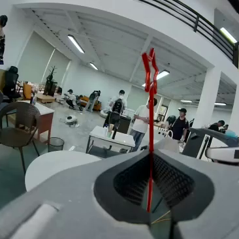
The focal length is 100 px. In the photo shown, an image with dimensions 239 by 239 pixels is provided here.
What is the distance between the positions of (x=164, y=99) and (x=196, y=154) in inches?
155.08

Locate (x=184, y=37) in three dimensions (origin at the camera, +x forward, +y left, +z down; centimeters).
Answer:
(110.9, -108.5, -148.4)

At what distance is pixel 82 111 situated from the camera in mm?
5535

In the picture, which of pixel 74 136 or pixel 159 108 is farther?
pixel 159 108

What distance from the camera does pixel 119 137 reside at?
1753 mm

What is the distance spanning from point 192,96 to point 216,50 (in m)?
3.090

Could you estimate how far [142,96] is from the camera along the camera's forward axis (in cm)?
508.1

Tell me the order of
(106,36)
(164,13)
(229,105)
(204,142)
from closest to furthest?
(204,142) < (164,13) < (106,36) < (229,105)

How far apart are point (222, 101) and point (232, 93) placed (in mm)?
1164

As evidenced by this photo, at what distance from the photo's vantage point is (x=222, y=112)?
3.022m

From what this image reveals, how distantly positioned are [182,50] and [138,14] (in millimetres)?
1056

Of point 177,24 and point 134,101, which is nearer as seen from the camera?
point 177,24

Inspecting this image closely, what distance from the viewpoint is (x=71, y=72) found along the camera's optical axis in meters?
5.343

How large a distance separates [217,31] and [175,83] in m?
2.599

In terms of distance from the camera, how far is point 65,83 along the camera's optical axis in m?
5.471

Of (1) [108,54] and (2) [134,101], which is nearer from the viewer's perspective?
(1) [108,54]

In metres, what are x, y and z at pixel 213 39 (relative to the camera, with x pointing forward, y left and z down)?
(1.163, -2.210, -1.988)

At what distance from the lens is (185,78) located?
2.791 meters

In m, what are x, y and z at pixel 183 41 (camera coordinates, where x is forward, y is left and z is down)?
(1.130, -1.032, -1.378)

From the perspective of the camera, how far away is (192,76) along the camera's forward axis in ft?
8.074

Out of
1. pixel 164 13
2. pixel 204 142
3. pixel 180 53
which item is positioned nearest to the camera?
pixel 204 142

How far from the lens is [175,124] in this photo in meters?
2.457

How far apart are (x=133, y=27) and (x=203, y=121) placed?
7.287 feet
